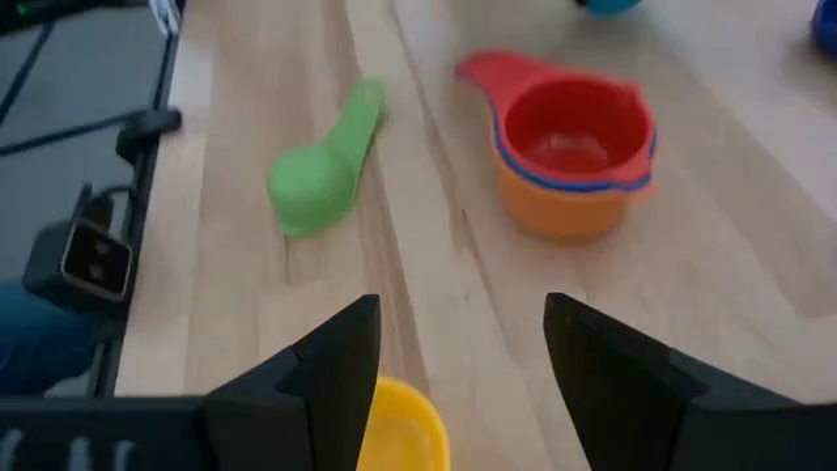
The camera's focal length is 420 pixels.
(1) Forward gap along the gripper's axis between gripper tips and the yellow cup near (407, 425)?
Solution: 6.0 centimeters
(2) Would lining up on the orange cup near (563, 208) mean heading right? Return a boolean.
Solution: true
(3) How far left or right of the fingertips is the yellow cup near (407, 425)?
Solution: left by 1.7 centimeters
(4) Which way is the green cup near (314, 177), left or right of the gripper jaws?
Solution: left
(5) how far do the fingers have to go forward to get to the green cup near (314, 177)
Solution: 16.8 centimeters
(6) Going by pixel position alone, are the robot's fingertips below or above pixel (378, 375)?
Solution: above
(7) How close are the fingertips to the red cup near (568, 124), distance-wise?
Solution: 18.0 centimeters
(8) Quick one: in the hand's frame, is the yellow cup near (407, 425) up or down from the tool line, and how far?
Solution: down by 9.8 centimeters
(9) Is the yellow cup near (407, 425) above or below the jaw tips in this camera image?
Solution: below
